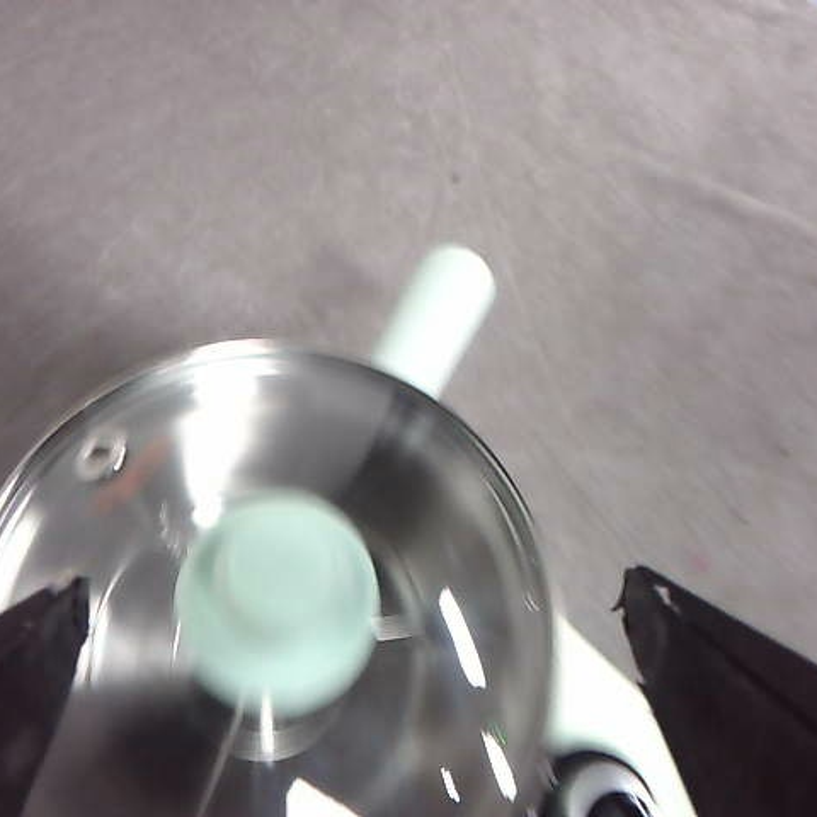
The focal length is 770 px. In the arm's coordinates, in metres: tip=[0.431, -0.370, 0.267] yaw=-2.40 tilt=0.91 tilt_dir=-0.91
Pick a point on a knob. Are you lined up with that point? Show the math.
Knob: at (278, 599)
Going straight down, the gripper lands at: (331, 686)
Offset right in the picture ≈ -0.013 m
Offset up in the picture ≈ 0.012 m
Picture right, in the arm's axes = (cos(yaw), sin(yaw)) = (cos(-2.40), sin(-2.40)) = (-0.737, -0.675)
Picture up, in the arm's axes = (-sin(yaw), cos(yaw)) = (0.675, -0.737)
Move = offset right · picture right + offset up · picture up = -0.013 · (-0.737, -0.675) + 0.012 · (0.675, -0.737) = (0.018, 0.000) m
Target = tip + move = (0.431, -0.370) + (0.018, 0.000) = (0.449, -0.370) m
Distance to move = √(0.018² + 0.000²) = 0.018 m
Lined up (within 0.02 m)? 0.018 < 0.02, so yes
